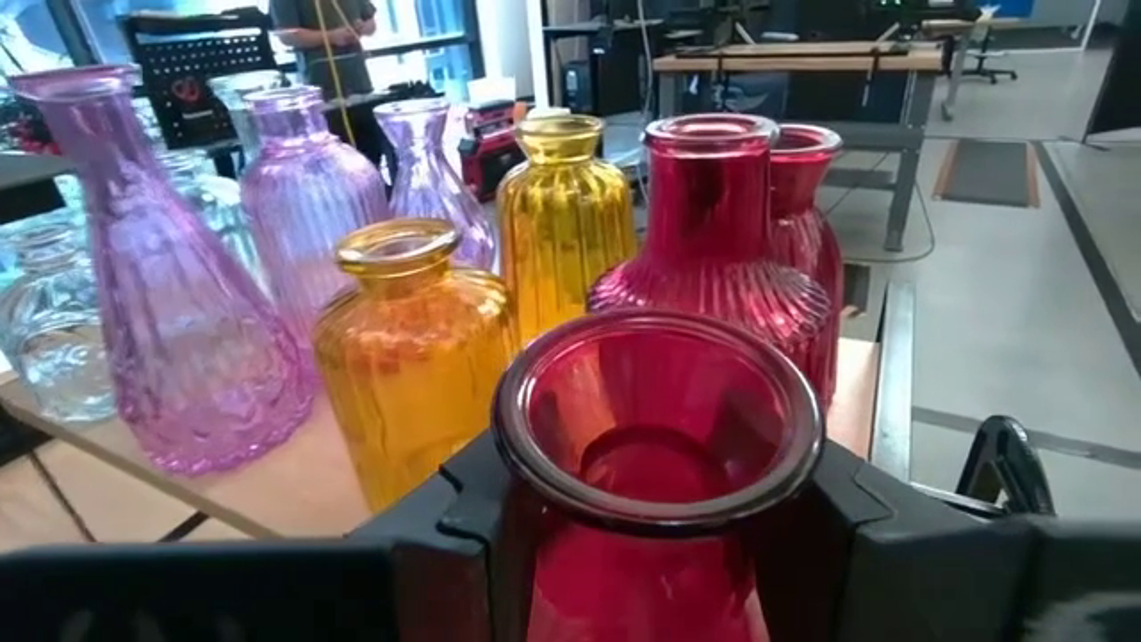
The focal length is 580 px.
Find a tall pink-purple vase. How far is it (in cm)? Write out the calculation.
Position in the image: (204, 355)
Endpoints: (104, 66), (236, 464)
Apparent span = √((236 − 104)² + (464 − 66)²) = 419 px
Real span ≈ 14.8 cm
Depth = focal length × real span / apparent span = 580 × 14.8 / 419 = 20.5 cm
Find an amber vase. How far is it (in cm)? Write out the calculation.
Position in the image: (414, 337)
Endpoints: (326, 386), (513, 316)
Apparent span = √((513 − 326)² + (386 − 316)²) = 200 px
Real span ≈ 5.8 cm
Depth = focal length × real span / apparent span = 580 × 5.8 / 200 = 16.8 cm
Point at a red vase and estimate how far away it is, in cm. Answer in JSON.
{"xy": [803, 241], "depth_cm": 18.4}
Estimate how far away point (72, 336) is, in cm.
24.9
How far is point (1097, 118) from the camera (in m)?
3.860
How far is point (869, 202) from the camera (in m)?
3.266
